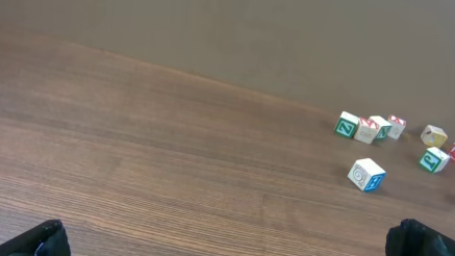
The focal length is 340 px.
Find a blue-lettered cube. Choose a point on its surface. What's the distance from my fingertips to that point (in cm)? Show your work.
Where the fingertips would meet: at (231, 238), depth ≈ 9.5 cm
Blue-lettered cube: at (365, 174), depth ≈ 43.5 cm
Forward = object depth - fingertip depth = 43.5 - 9.5 = 34.0 cm
Right of the fingertips ≈ 16.9 cm
Down from the fingertips ≈ 3.8 cm
Straight-line distance = √(forward² + right² + down²) = √(34.0² + 16.9² + 3.8²) = 38.2 cm
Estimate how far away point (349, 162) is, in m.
0.49
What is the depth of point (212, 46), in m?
0.59
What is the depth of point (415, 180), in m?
0.50
